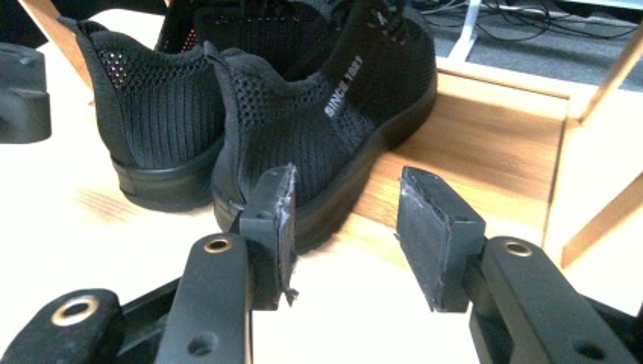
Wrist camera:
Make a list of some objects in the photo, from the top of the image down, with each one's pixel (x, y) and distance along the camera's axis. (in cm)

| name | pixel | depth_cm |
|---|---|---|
| black shoe | [375, 85] | 21.7 |
| black shoe | [159, 117] | 20.1 |

